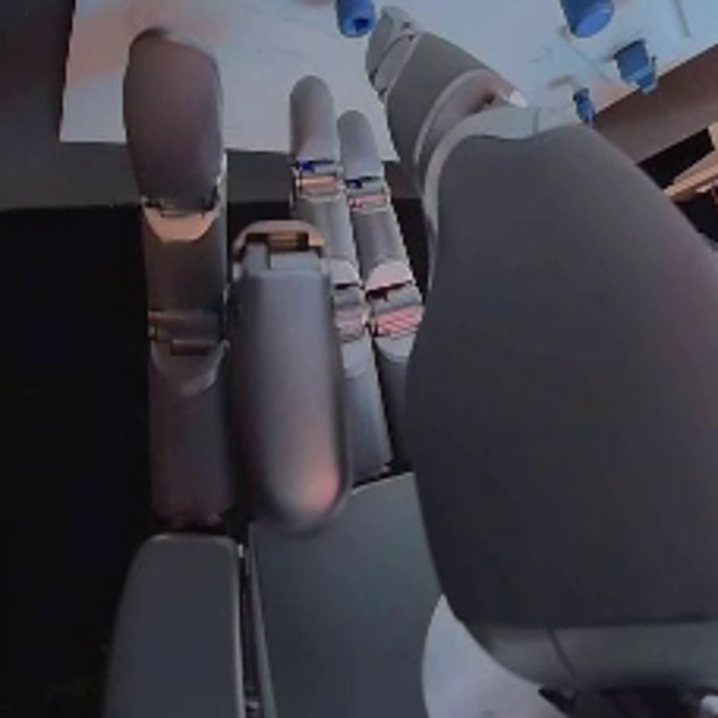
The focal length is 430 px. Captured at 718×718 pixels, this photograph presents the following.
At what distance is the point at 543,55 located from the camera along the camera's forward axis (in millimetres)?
205

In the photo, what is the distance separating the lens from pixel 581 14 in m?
0.096

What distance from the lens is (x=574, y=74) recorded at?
0.778ft

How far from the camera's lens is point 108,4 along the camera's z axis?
111mm

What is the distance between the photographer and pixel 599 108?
31.9 cm

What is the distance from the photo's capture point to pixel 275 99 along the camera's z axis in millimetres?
193

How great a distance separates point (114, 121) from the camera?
0.562 ft

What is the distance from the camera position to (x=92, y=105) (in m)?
0.156

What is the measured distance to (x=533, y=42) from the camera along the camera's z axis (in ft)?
0.624
